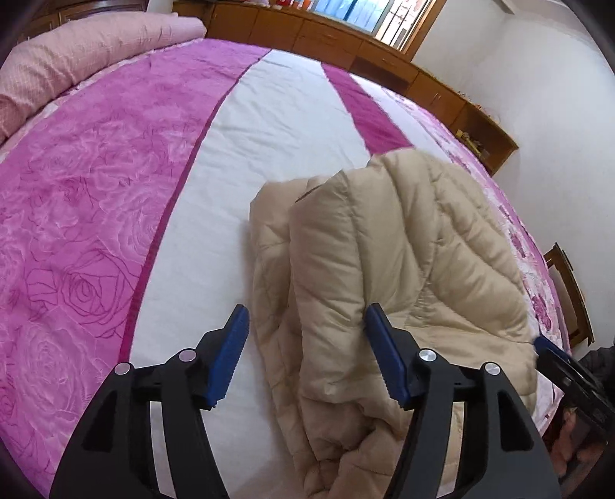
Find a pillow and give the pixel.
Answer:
(77, 50)

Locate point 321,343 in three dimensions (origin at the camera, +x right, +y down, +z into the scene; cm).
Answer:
(0.7, 4.2, 10.3)

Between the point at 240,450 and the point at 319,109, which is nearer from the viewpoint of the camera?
the point at 240,450

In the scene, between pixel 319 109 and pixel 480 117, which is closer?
pixel 319 109

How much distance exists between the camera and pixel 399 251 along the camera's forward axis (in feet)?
0.38

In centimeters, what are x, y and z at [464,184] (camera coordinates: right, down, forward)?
(12.1, -5.1, 14.6)

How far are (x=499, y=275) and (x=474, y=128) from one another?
2362mm

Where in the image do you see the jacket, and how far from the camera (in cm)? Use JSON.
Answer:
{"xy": [404, 269], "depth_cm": 11.8}

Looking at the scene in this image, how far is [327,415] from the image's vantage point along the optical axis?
100 millimetres

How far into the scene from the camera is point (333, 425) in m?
0.10

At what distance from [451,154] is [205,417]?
955 millimetres

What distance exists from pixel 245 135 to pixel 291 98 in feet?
0.76

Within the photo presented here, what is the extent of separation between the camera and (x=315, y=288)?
112mm

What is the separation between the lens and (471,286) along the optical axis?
12.0 centimetres

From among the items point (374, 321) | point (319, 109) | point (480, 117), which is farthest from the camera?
point (480, 117)

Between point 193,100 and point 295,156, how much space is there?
0.771 ft

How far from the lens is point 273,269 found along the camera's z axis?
0.16 metres

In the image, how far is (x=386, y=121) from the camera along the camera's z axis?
1.945 feet

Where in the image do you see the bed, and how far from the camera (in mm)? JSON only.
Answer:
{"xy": [269, 127], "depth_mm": 343}

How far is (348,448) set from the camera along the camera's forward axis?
88 mm
